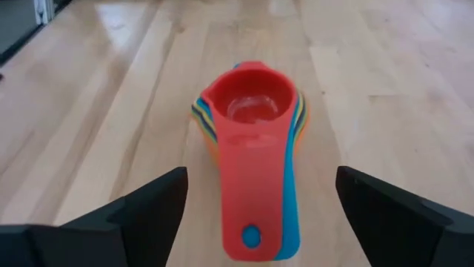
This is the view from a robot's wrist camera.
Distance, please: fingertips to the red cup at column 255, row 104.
About 8.8 cm from the red cup at column 255, row 104.

